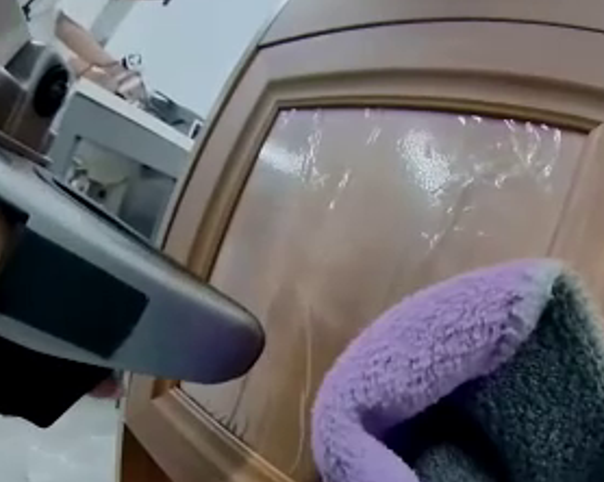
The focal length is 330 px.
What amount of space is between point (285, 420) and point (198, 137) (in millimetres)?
197

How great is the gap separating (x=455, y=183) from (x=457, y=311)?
80 millimetres

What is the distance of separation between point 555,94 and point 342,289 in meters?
0.116

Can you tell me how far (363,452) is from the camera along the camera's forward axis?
2.35 inches

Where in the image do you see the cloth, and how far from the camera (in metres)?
[472, 422], 0.066 metres

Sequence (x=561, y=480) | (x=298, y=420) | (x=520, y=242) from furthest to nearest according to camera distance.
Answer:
(x=298, y=420)
(x=520, y=242)
(x=561, y=480)

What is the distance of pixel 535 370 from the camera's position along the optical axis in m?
0.055

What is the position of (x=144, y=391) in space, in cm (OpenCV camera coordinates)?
(-11.1, 9.1, 21.0)

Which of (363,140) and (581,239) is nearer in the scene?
(581,239)

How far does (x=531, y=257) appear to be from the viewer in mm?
92

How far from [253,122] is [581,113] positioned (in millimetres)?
177

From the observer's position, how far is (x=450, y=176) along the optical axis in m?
0.124

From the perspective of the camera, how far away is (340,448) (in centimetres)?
6.2

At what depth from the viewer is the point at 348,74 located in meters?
0.178

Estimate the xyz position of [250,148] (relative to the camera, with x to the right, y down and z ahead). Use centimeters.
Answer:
(-3.1, -5.5, 21.3)

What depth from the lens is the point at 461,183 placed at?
120 millimetres

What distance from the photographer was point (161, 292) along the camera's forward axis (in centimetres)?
8.4

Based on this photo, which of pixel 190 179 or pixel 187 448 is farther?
pixel 190 179
